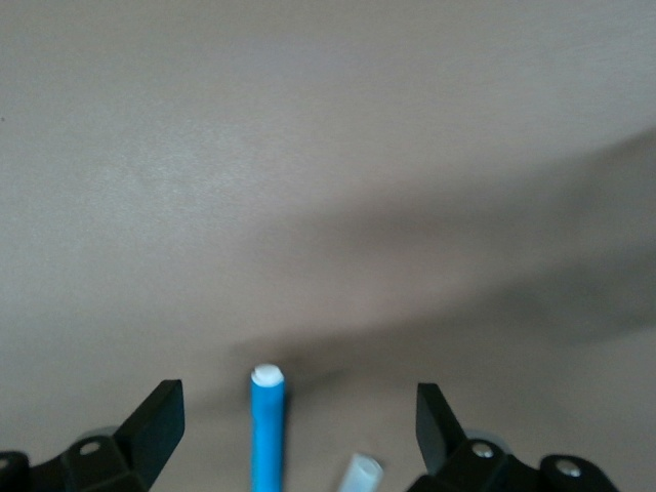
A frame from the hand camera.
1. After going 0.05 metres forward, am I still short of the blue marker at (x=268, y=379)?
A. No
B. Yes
A.
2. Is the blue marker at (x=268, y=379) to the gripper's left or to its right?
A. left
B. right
A.
